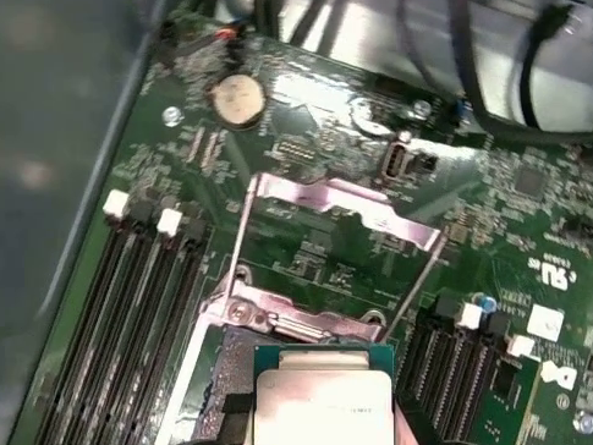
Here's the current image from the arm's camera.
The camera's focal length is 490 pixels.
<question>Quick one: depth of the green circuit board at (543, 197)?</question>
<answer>The green circuit board at (543, 197) has a depth from the camera of 7.8 inches.</answer>
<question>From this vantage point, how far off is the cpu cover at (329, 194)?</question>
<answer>The cpu cover at (329, 194) appears at a camera distance of 7.6 inches.</answer>
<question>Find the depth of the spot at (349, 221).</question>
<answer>The spot at (349, 221) sits 7.7 inches from the camera.</answer>
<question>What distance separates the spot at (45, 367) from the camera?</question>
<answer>Along the camera's viewing axis, the spot at (45, 367) is 7.3 inches out.</answer>
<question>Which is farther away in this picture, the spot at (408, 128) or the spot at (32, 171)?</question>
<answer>Of the spot at (408, 128) and the spot at (32, 171), the more remote from the camera is the spot at (408, 128).</answer>
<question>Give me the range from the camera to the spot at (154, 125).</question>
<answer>Seen from the camera, the spot at (154, 125) lies at a depth of 7.6 inches.</answer>
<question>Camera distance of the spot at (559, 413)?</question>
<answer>The distance between the lens and the spot at (559, 413) is 7.6 inches.</answer>
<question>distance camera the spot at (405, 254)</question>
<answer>The distance from the camera to the spot at (405, 254) comes out to 7.7 inches.</answer>
